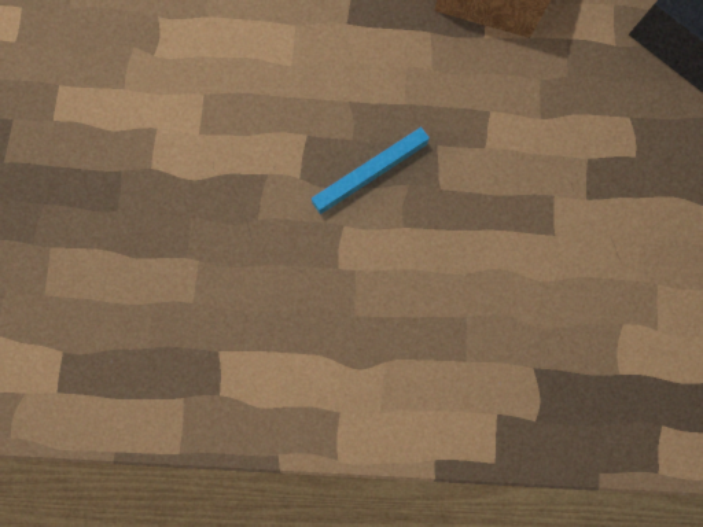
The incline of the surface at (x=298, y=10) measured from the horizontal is 0°.
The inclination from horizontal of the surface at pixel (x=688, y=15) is 0°.
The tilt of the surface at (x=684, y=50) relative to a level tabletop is 90°.
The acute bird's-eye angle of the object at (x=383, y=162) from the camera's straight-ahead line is 51°.
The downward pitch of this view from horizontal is 78°.
